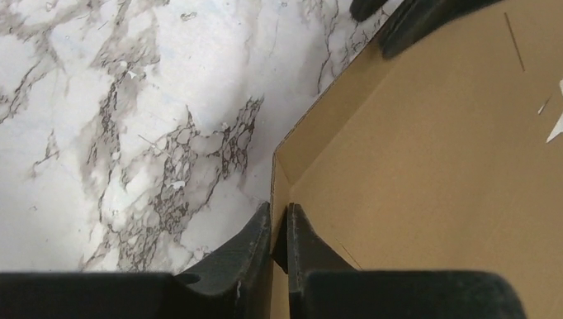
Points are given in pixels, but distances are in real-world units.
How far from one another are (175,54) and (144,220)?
4.89 inches

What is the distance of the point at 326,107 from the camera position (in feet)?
0.519

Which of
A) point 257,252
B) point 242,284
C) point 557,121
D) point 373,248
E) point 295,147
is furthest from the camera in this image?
point 557,121

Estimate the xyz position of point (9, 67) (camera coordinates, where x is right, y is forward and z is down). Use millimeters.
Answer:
(-183, 249, -62)

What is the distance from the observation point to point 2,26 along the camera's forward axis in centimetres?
25.1

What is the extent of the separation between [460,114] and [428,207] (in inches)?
2.54

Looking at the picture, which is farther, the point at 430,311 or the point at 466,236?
the point at 466,236

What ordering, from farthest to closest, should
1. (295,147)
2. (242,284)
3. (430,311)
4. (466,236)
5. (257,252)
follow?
1. (466,236)
2. (295,147)
3. (257,252)
4. (242,284)
5. (430,311)

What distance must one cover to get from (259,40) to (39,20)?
154 mm

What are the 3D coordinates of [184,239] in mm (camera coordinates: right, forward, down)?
(-70, 261, 58)

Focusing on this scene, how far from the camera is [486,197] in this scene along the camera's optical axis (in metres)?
0.249

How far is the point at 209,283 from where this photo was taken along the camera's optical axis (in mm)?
72

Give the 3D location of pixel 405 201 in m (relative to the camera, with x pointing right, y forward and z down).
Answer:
(0.072, 0.204, 0.024)

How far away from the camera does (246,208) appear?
0.273 metres

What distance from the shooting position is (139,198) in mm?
258

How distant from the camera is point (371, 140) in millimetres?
186

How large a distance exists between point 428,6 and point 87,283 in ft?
0.434

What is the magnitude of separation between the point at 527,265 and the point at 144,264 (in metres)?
0.304

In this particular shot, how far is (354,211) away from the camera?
0.184 metres

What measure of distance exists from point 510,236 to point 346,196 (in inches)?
7.00

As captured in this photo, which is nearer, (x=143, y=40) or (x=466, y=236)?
(x=466, y=236)

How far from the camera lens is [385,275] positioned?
3.3 cm
